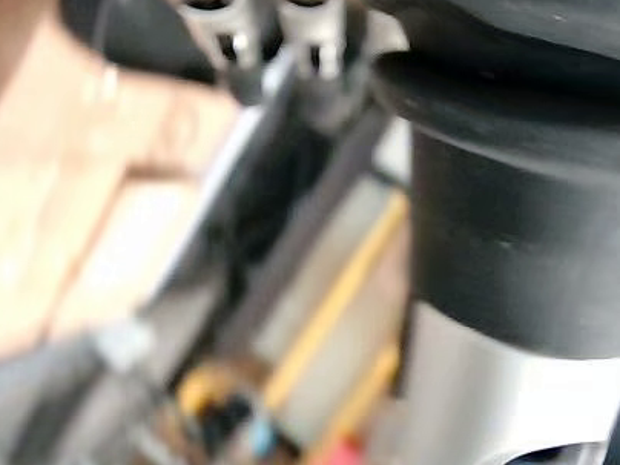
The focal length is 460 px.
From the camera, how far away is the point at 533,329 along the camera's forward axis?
0.308 feet

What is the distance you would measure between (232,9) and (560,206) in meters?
0.104

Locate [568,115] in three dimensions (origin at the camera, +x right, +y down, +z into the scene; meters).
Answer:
(0.034, -0.015, 0.058)

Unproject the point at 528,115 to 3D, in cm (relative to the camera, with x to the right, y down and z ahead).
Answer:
(2.9, -1.6, 6.0)

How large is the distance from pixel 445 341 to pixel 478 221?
3.6cm

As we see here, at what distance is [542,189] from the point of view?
7.3 cm

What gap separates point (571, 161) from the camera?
0.060 metres

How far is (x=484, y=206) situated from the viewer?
83mm

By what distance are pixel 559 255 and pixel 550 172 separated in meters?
0.025

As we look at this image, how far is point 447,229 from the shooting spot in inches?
3.60

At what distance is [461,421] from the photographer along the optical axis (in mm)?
116

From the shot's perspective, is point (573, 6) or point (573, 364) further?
point (573, 364)

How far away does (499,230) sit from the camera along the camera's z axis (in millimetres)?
84

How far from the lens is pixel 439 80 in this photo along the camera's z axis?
6.6 cm

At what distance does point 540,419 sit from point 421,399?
2.9 centimetres

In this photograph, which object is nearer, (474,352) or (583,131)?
(583,131)

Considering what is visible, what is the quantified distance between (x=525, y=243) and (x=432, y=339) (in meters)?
0.040

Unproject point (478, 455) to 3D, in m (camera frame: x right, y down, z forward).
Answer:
(0.043, 0.056, 0.118)

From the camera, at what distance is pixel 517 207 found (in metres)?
0.079

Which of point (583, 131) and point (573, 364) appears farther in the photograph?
point (573, 364)

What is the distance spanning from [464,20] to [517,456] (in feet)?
0.341
